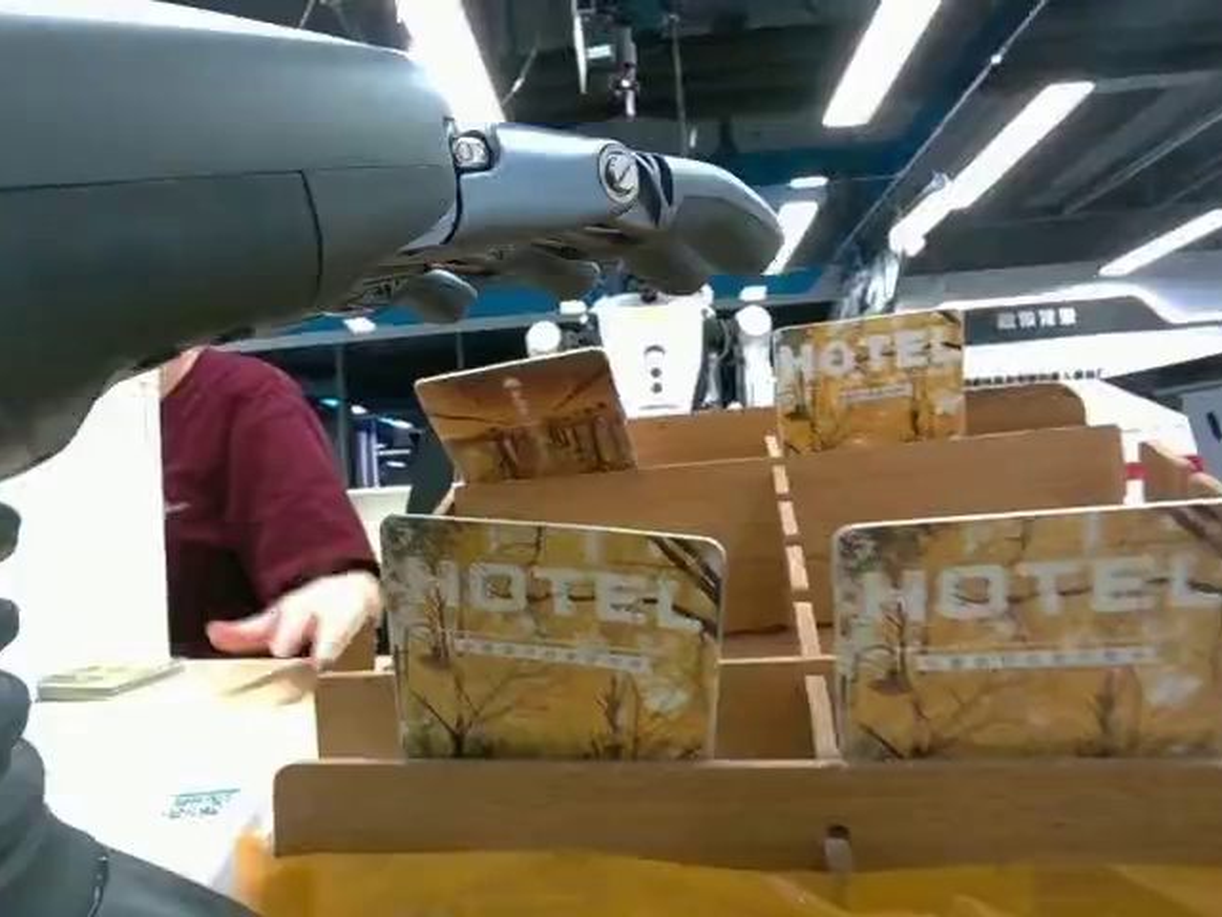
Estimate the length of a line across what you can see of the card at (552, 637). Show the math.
True size: about 4.9 cm
Edges: (393, 636), (719, 639)
Size in the image = sqrt((719 - 393)^2 + (639 - 636)^2) = 326 px
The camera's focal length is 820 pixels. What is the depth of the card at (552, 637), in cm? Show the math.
Depth = focal length * true size / size in the image = 820 * 4.9 / 326 = 12.3 cm
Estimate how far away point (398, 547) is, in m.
0.121
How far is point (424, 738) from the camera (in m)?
0.129
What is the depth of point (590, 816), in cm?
12.0
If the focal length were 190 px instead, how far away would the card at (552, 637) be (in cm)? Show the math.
Depth = focal length * true size / size in the image = 190 * 4.9 / 326 = 2.9 cm
